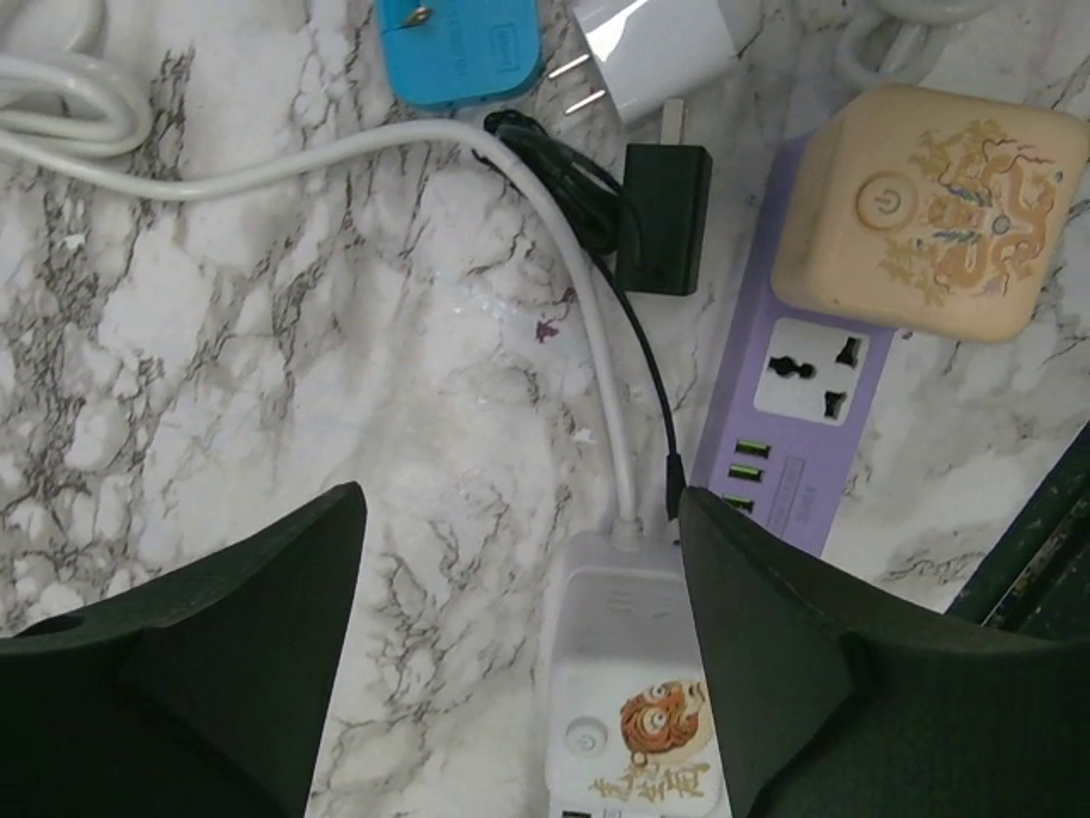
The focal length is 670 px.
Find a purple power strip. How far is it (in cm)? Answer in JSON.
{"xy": [801, 459], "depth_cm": 24.3}
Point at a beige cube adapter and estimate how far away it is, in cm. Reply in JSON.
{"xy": [932, 196], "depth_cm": 15.9}
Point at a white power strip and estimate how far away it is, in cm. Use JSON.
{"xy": [634, 750], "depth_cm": 20.8}
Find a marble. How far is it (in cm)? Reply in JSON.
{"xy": [365, 319], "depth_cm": 27.1}
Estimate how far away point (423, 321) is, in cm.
27.0
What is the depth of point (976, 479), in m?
0.272
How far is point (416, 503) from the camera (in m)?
0.290
